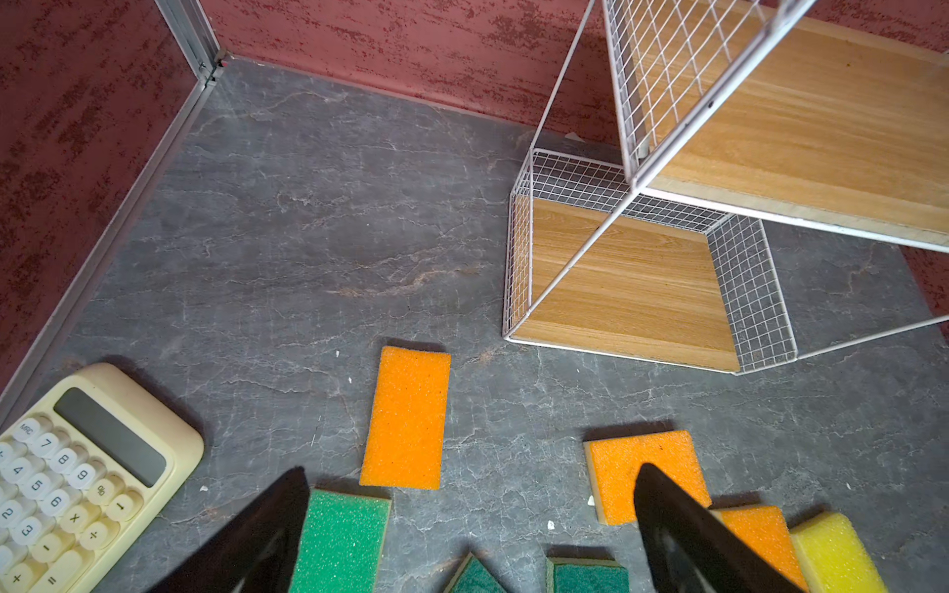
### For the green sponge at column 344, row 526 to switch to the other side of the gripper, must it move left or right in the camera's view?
right

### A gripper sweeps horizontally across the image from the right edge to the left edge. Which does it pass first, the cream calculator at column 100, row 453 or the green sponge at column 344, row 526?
the green sponge

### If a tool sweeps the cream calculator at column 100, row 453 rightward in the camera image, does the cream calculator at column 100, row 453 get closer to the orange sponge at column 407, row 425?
yes

